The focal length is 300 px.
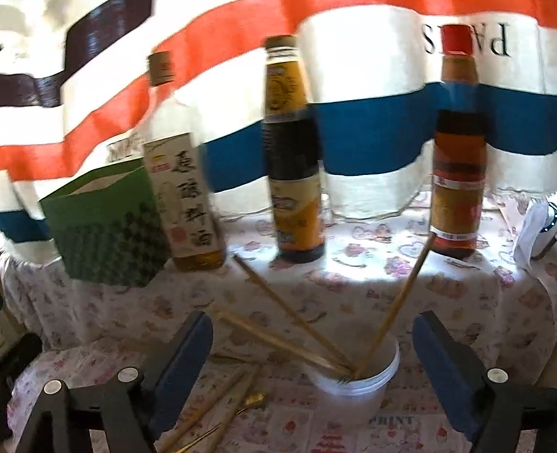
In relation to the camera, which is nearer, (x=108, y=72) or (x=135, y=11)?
(x=135, y=11)

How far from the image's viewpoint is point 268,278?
317 millimetres

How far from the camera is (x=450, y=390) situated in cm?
6.6

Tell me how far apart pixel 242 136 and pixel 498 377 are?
1.027ft

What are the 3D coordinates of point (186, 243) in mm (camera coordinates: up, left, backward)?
(-19, 109, -334)

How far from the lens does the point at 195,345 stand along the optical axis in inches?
3.70

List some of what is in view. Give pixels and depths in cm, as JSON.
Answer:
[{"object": "white cup", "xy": [356, 395], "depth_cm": 23.6}, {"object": "gold spoon", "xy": [217, 427], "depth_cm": 29.0}]

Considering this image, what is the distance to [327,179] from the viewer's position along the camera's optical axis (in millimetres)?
272

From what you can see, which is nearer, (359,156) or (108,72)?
(359,156)

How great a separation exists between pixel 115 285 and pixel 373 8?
1.455 feet

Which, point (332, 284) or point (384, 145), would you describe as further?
point (332, 284)

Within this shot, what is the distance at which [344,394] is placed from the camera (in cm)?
23.4

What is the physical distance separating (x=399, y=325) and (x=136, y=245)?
317 mm

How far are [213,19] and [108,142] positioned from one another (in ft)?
0.855

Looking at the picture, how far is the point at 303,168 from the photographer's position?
289 millimetres

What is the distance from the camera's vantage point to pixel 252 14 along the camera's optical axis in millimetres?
250

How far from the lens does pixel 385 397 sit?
0.977 ft

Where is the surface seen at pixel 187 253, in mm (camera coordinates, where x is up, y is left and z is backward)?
(-31, 110, -340)
